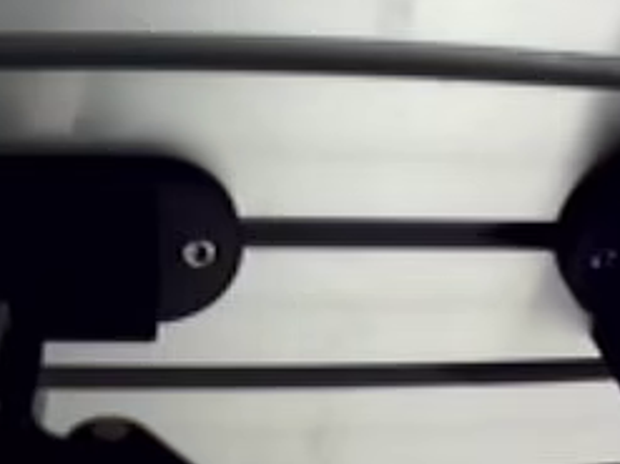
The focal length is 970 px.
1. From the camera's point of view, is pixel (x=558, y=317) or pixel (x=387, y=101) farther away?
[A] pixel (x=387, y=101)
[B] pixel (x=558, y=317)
B
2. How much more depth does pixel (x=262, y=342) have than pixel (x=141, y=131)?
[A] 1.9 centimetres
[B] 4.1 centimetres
B
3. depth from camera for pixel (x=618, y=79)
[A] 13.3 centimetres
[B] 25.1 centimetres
B
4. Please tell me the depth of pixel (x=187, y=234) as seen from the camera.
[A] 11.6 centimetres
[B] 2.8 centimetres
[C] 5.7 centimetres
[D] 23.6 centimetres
D
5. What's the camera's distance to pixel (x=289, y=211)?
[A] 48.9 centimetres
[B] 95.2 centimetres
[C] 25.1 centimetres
C
